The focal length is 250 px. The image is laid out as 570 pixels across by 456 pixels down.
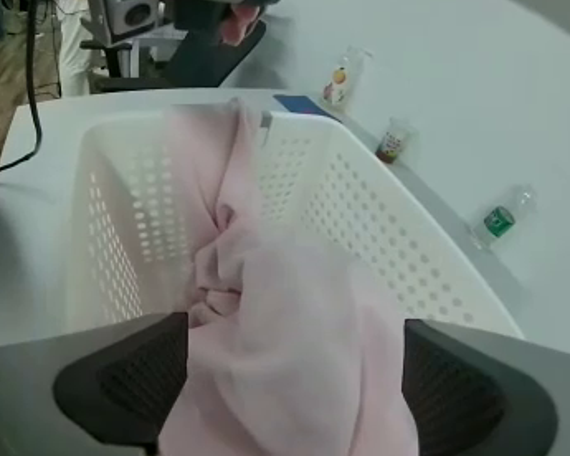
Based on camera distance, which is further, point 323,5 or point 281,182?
point 323,5

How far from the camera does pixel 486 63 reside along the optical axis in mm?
449

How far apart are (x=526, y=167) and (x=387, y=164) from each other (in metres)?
0.385

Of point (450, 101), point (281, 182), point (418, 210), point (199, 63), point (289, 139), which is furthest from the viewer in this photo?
point (199, 63)

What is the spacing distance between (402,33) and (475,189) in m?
0.520

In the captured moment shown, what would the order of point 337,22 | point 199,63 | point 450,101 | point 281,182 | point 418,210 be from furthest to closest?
point 199,63 > point 337,22 > point 450,101 > point 281,182 > point 418,210

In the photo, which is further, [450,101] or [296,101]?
[296,101]

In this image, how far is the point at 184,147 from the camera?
0.704 ft

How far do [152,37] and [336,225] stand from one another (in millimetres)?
1727

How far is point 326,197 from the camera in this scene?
12.41 inches

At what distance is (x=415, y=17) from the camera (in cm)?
53.6

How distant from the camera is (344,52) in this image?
0.772m

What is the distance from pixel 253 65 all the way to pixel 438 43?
992 mm

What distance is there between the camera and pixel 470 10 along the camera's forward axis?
0.417 metres

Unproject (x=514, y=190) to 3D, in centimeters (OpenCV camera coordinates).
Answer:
(59.4, -8.3, 50.2)

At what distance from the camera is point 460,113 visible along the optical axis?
55.4 cm

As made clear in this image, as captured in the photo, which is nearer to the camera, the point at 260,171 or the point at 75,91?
the point at 260,171

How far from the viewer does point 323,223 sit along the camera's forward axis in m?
0.332

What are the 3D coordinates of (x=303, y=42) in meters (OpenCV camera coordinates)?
(0.074, -0.792, 0.899)

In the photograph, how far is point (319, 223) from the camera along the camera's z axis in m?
0.337

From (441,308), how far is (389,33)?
0.825m

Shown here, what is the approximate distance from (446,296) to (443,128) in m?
0.615

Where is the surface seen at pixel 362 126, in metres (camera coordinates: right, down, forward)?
(0.278, -0.361, 0.822)
